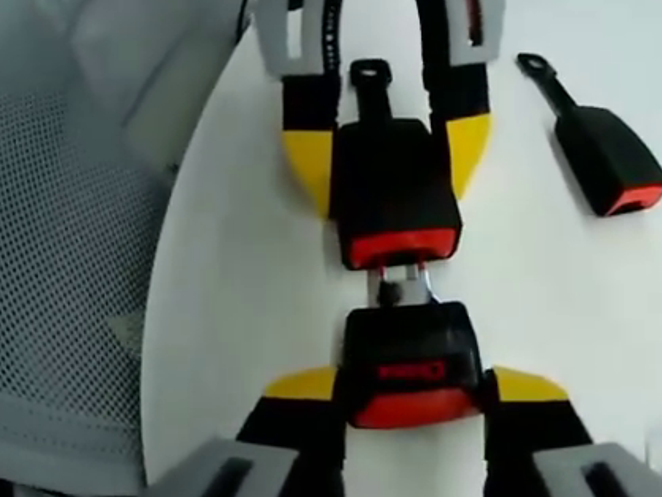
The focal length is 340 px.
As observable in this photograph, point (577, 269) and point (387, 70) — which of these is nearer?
point (577, 269)

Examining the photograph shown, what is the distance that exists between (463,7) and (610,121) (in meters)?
0.127

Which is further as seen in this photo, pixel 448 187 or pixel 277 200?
pixel 277 200

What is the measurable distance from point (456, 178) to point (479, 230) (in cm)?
2.9

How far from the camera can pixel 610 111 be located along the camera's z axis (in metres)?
0.144

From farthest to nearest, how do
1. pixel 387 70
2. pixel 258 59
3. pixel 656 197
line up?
pixel 258 59 > pixel 387 70 > pixel 656 197

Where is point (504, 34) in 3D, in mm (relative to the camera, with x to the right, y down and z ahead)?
(146, -193, 224)

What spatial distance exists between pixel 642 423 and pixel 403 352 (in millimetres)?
134

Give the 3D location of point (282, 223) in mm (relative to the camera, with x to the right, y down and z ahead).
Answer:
(-24, -12, 167)

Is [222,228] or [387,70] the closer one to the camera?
[222,228]

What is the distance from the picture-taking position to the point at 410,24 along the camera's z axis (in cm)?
23.7

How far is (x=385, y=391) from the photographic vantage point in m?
0.106

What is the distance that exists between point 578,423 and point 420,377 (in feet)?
0.182

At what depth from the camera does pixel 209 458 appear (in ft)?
0.200

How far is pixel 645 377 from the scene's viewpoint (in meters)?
0.103

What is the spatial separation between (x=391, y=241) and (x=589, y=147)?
0.125 meters

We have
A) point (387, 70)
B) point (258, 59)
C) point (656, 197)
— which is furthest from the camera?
point (258, 59)

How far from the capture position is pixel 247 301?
15.2cm

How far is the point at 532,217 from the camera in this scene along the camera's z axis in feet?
0.489

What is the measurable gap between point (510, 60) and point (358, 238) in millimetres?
205

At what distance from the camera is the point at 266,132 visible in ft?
0.642

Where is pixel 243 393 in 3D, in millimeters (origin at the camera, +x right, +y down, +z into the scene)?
(-41, 63, 135)

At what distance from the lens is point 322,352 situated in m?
0.138
